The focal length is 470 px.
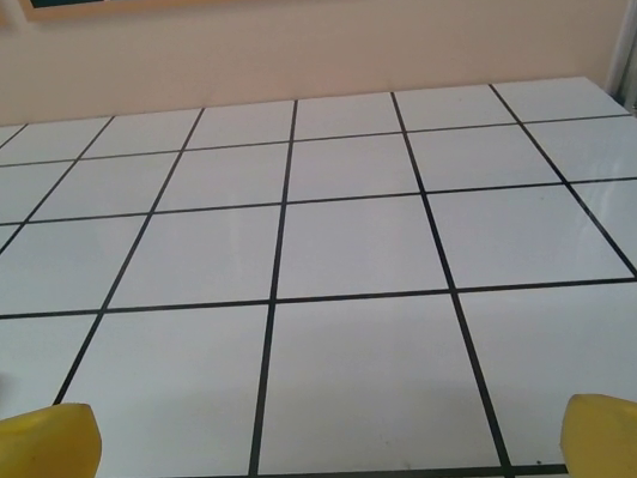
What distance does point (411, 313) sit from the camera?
0.249 meters

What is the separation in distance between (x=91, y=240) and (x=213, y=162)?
0.123 metres

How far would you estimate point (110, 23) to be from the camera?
0.459 metres

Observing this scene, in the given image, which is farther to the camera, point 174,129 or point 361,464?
point 174,129

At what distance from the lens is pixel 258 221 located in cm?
33.0

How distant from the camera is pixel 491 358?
0.726 feet

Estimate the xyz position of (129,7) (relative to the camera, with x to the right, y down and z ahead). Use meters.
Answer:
(-0.179, -0.220, 0.450)

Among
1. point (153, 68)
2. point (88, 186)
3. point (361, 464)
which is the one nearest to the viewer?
point (361, 464)

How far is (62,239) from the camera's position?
334mm

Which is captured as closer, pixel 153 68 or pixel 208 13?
pixel 208 13

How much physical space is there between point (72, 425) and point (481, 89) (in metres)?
0.486

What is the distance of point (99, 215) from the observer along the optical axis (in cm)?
35.5

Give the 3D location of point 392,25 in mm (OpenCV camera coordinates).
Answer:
(71, -205, 460)

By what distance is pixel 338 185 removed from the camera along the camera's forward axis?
359 millimetres

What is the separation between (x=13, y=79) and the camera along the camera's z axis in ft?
1.615

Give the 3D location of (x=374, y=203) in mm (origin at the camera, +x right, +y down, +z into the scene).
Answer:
(39, -25, 335)

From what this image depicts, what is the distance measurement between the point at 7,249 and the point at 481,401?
0.323 metres

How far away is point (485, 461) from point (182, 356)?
5.86 inches

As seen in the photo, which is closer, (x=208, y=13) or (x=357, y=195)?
(x=357, y=195)

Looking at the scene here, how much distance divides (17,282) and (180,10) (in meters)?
0.295

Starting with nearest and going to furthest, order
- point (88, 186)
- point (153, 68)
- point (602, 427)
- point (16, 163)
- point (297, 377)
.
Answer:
point (602, 427), point (297, 377), point (88, 186), point (16, 163), point (153, 68)

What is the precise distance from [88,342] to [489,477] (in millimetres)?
207

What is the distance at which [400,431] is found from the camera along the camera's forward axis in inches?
7.72
